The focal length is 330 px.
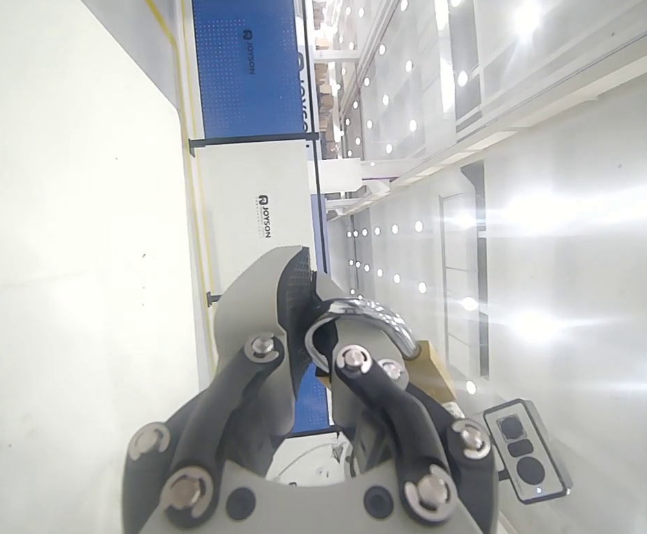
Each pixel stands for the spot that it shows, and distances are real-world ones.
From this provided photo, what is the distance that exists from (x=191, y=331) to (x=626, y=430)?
157.60 inches

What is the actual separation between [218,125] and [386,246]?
16.467ft

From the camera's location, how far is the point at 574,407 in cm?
336.2

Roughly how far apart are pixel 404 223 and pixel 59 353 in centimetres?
658.2

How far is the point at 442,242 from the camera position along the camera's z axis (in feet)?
17.788

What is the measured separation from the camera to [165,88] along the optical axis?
233.4 cm

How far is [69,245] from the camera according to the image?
0.968 feet

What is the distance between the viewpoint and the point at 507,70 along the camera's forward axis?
372.3 centimetres

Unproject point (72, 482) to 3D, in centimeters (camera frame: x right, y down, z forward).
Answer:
(-22.1, 18.9, 26.6)

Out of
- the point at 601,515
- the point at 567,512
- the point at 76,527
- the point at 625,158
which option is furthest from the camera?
the point at 567,512

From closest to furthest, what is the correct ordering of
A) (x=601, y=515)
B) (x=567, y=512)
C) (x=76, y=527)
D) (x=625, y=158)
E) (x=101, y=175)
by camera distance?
(x=76, y=527) < (x=101, y=175) < (x=625, y=158) < (x=601, y=515) < (x=567, y=512)

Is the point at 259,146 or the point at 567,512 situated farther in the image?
the point at 567,512

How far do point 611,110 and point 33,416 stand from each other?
4.018 metres

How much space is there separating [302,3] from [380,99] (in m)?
4.135

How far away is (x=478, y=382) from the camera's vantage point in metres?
4.812

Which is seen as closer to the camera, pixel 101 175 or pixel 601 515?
pixel 101 175

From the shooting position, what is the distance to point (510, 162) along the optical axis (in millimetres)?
3971

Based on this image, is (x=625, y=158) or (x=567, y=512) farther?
(x=567, y=512)

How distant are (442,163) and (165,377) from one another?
16.822 feet

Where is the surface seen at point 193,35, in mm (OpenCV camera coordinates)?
(-1055, -1886, 2655)

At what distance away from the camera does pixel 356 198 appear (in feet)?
24.843

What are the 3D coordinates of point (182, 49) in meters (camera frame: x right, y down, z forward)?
(-1.153, -1.787, 2.675)

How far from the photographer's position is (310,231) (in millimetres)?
3119
